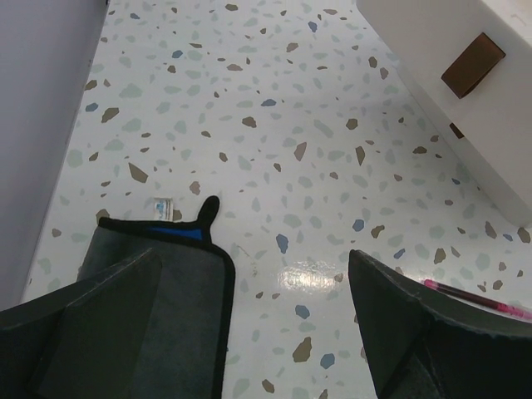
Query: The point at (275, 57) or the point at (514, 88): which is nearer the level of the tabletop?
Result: the point at (275, 57)
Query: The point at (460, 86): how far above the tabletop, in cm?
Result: ~18.1 centimetres
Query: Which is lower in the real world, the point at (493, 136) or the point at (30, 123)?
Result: the point at (30, 123)
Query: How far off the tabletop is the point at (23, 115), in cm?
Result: ~3.8 centimetres
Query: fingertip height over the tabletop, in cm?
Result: ~19.6 centimetres
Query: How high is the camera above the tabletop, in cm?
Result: ~34.3 centimetres
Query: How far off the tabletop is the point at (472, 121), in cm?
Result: ~16.2 centimetres
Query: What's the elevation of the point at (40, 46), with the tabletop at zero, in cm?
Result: ~4.8 centimetres
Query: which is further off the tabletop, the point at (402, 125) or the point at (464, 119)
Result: the point at (464, 119)
